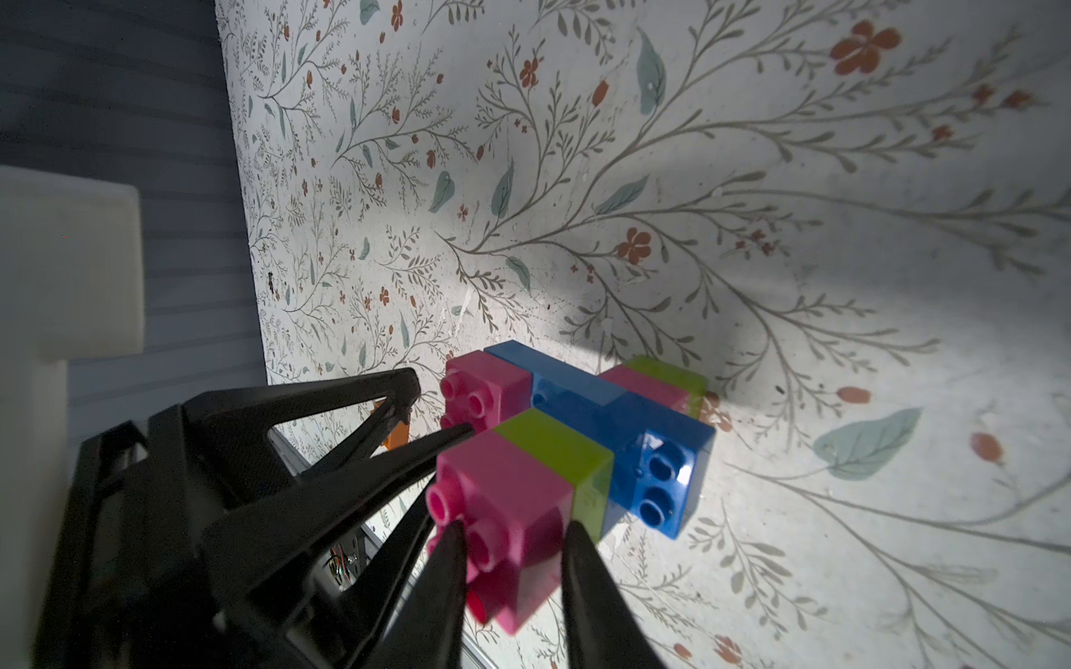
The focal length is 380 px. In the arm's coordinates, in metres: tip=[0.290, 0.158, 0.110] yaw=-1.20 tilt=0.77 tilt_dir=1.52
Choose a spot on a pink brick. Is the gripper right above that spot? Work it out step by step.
Pink brick: pixel (510, 493)
Going straight down, the gripper lands at: (522, 541)
Error right in the picture: about 0.000 m
Error up in the picture: about 0.015 m
Picture right, in the arm's axes = (cos(yaw), sin(yaw)) = (cos(-1.20), sin(-1.20)) = (0.362, -0.932)
Picture up, in the arm's axes = (-sin(yaw), cos(yaw)) = (0.932, 0.362)
Move = error right * picture right + error up * picture up = 0.000 * (0.362, -0.932) + 0.015 * (0.932, 0.362) = (0.014, 0.005) m
New position = tip + move = (0.290, 0.158) + (0.014, 0.005) = (0.304, 0.163) m
Distance to move = sqrt(0.014^2 + 0.005^2) = 0.015 m
Lined up (within 0.02 m)? 0.015 < 0.02, so yes
